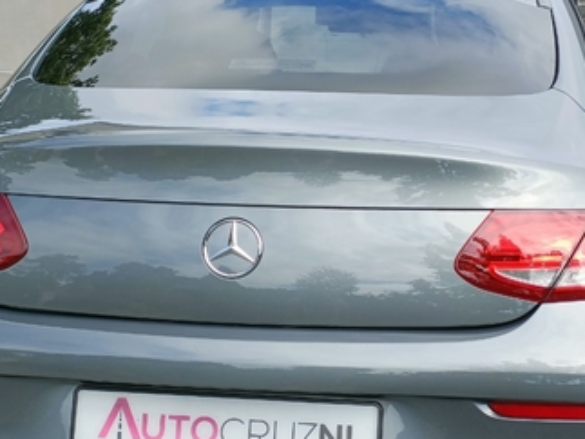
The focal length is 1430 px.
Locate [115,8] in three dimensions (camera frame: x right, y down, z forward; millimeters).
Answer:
(-459, -546, 3703)

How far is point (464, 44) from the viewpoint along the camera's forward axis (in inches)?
130

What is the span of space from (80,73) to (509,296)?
4.13 ft

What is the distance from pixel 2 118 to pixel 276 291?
2.68ft

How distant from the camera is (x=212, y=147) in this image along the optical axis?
263cm

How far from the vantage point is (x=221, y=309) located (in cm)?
255

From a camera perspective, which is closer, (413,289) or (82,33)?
(413,289)

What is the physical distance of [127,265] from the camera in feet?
8.46

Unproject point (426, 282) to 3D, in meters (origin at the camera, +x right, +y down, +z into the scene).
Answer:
(0.24, 0.11, 2.53)

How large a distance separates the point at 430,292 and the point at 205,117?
0.60 metres

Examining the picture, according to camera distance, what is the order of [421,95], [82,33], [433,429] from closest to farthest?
1. [433,429]
2. [421,95]
3. [82,33]

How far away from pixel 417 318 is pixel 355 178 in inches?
10.8

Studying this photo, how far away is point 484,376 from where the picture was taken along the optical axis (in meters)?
2.49

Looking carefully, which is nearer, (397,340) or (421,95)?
(397,340)

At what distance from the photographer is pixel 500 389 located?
250cm

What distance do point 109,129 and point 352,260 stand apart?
1.85 ft

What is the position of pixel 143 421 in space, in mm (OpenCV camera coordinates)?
(-267, 363, 2554)

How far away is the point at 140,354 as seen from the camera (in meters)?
2.53

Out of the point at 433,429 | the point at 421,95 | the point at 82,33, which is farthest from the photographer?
the point at 82,33

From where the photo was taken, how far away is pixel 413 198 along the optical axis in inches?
101

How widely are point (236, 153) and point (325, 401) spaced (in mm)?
482

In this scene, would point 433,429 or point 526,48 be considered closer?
point 433,429

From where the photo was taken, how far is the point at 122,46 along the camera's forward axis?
136 inches
